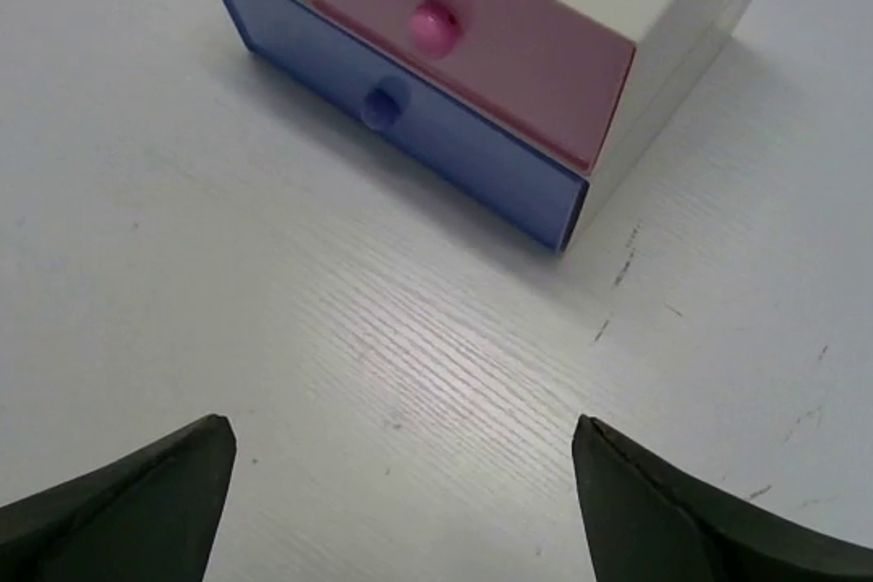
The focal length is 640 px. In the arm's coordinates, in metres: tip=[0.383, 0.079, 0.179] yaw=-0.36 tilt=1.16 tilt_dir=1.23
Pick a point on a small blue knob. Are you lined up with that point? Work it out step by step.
Small blue knob: at (381, 109)
Spot straight below the gripper: (436, 487)
Error right in the picture ≈ -0.025 m
Error up in the picture ≈ 0.180 m
Picture right, in the arm's axes = (cos(yaw), sin(yaw)) = (cos(-0.36), sin(-0.36)) = (0.936, -0.352)
Picture up, in the arm's axes = (-sin(yaw), cos(yaw)) = (0.352, 0.936)
Move = error right · picture right + error up · picture up = -0.025 · (0.936, -0.352) + 0.180 · (0.352, 0.936) = (0.040, 0.177) m
Target = tip + move = (0.383, 0.079) + (0.040, 0.177) = (0.423, 0.256) m
Length of the move = √(0.040² + 0.177²) = 0.181 m
Lined up (within 0.02 m)? 0.181 ≥ 0.02, so no
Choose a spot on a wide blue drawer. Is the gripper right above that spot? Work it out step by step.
Wide blue drawer: at (506, 174)
Spot straight below the gripper: (436, 487)
Error right in the picture ≈ 0.035 m
Error up in the picture ≈ 0.140 m
Picture right, in the arm's axes = (cos(yaw), sin(yaw)) = (cos(-0.36), sin(-0.36)) = (0.936, -0.352)
Picture up, in the arm's axes = (-sin(yaw), cos(yaw)) = (0.352, 0.936)
Move = error right · picture right + error up · picture up = 0.035 · (0.936, -0.352) + 0.140 · (0.352, 0.936) = (0.082, 0.119) m
Target = tip + move = (0.383, 0.079) + (0.082, 0.119) = (0.465, 0.198) m
Length of the move = √(0.082² + 0.119²) = 0.145 m
Lined up (within 0.02 m)? 0.145 ≥ 0.02, so no
